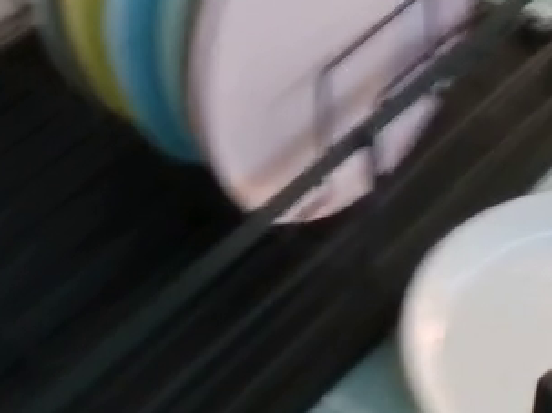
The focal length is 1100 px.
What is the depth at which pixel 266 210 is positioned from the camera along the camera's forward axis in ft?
1.365

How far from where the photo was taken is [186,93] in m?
0.461

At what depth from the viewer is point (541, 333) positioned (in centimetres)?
50.3

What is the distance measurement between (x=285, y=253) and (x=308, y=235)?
0.055ft

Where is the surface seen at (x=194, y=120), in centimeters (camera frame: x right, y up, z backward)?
(-3.4, 3.6, -46.3)

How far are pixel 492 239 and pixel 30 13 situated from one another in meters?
0.333

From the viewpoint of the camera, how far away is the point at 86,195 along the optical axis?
57.4 centimetres

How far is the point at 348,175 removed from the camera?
1.783 ft

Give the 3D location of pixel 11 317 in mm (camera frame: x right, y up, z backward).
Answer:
(-124, -52, -516)

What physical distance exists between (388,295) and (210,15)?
0.532 ft

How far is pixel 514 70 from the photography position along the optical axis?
62.2 cm

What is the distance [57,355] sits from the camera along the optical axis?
0.499 m

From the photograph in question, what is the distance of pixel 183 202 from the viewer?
0.565m

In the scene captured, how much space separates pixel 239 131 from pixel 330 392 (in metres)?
0.120

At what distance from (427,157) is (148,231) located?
14.5 centimetres

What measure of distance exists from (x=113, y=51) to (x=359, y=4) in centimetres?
12.1

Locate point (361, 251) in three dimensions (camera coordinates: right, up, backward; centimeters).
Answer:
(4.0, -2.1, -52.5)

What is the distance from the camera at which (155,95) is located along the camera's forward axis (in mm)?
488
